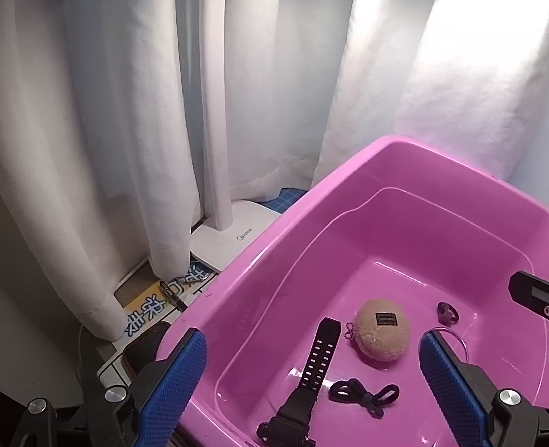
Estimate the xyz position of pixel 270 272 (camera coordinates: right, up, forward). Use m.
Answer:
(-0.003, -0.034, 0.212)

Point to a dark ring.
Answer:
(447, 312)

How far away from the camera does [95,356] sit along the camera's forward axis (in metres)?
0.32

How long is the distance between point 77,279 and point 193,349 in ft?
0.75

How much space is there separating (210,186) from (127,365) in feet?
0.81

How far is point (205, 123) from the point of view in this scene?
333 mm

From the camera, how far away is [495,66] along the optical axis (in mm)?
209

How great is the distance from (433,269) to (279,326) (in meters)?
0.24

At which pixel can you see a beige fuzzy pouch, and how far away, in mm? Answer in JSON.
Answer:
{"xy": [384, 327], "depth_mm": 297}

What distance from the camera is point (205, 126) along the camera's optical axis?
33.6 cm

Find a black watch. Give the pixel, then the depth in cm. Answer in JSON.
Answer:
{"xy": [308, 381], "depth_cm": 26.2}

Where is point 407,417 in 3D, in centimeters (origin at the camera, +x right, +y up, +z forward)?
(13.8, -20.6, 25.8)

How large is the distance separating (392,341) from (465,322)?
0.14 metres

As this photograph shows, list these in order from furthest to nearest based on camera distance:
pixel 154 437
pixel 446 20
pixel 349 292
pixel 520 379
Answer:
pixel 349 292 → pixel 446 20 → pixel 520 379 → pixel 154 437

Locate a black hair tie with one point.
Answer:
[363, 394]

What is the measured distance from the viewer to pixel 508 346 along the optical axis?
23.1 cm

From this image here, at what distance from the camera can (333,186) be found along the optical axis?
0.25 metres

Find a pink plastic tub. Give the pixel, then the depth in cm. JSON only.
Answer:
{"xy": [263, 265], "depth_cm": 19.9}

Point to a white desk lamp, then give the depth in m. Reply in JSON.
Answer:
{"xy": [217, 124], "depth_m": 0.341}

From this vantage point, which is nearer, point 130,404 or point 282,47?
point 130,404

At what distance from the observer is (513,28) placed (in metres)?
0.18

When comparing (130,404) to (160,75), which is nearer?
(130,404)

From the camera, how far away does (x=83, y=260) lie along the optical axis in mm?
261
